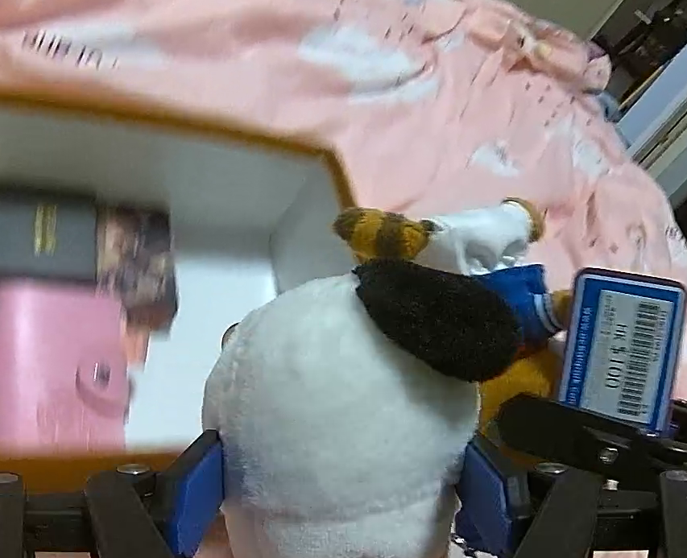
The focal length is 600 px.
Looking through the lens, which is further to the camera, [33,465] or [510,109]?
[510,109]

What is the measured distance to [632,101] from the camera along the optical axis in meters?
3.415

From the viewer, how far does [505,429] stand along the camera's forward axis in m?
0.180

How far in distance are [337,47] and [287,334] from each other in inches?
25.88

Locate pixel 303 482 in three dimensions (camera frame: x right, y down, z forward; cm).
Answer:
(-0.8, 4.3, 12.1)

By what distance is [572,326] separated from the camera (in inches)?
7.20

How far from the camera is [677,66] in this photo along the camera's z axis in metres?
3.031

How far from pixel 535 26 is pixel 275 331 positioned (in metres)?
1.309

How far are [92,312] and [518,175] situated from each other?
1.929 ft

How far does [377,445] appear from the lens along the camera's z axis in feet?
0.396

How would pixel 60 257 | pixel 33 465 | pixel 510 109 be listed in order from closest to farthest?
1. pixel 33 465
2. pixel 60 257
3. pixel 510 109

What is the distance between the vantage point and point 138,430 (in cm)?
34.2

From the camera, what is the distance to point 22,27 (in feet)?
1.549

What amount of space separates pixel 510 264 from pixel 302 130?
1.333 ft

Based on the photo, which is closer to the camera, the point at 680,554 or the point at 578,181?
the point at 680,554

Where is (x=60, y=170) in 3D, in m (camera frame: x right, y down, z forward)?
(-0.185, -0.072, 0.359)

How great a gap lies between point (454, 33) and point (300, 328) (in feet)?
3.387

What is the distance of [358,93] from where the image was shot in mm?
699

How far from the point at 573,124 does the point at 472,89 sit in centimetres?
25.3

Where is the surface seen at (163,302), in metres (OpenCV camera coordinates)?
(-0.118, 0.015, 0.381)

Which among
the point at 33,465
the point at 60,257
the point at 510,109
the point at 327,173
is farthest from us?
the point at 510,109

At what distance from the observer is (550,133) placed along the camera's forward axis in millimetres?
973
